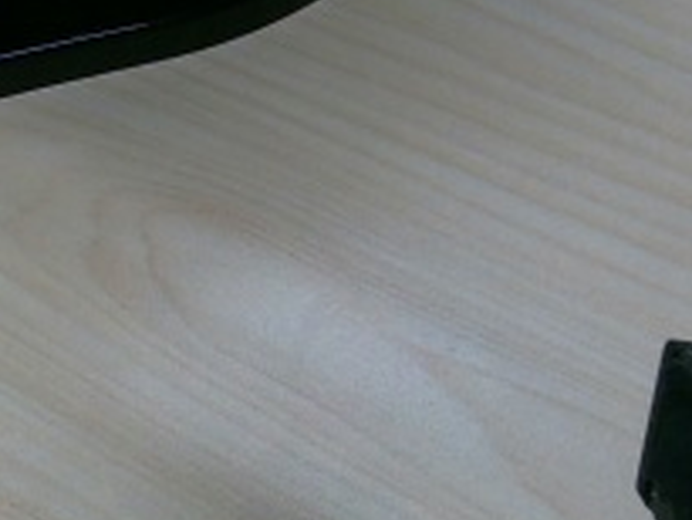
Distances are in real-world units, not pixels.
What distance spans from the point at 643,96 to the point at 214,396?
137 mm

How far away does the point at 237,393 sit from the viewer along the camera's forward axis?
0.157m

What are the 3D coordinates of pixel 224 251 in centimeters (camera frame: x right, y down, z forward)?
(-2.9, -0.2, 17.0)

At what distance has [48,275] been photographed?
0.160 m

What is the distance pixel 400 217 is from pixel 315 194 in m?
0.021

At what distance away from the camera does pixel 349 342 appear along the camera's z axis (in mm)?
166

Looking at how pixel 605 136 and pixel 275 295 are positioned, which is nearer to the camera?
pixel 275 295

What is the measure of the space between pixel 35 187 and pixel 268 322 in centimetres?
6.5

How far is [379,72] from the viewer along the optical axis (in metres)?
0.199

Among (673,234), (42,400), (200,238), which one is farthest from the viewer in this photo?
(673,234)

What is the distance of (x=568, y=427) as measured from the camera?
166 millimetres

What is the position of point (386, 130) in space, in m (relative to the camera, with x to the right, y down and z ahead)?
(0.009, -0.032, 0.191)

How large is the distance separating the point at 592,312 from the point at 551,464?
0.038 m

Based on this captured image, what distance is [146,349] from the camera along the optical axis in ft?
0.515

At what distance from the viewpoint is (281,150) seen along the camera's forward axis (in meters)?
0.184

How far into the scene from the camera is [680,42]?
21.8 cm

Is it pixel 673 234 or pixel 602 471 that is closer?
pixel 602 471

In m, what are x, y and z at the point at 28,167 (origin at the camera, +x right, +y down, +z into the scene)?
(-0.077, -0.023, 0.171)

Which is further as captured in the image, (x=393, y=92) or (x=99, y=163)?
(x=393, y=92)

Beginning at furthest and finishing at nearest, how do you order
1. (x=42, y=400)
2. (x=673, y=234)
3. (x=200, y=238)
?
(x=673, y=234)
(x=200, y=238)
(x=42, y=400)

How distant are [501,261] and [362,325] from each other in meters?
0.037

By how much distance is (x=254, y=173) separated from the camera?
0.180m

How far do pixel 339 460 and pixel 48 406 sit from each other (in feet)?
0.207
